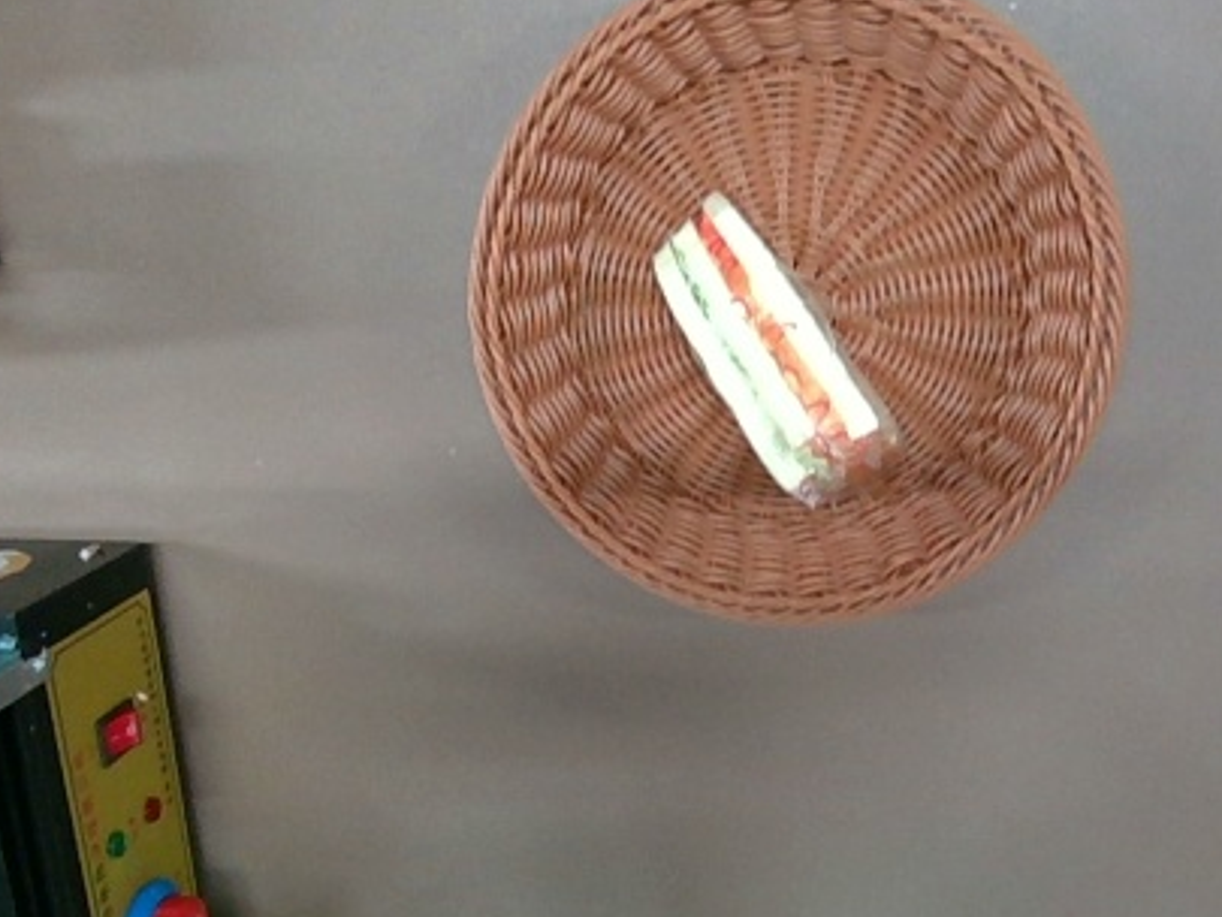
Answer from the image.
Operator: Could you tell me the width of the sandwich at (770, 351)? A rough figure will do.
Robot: 54 mm
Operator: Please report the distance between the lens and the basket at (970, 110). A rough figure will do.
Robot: 524 mm
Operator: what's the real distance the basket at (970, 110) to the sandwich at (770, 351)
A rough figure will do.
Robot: 150 mm
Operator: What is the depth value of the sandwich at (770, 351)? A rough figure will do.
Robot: 493 mm
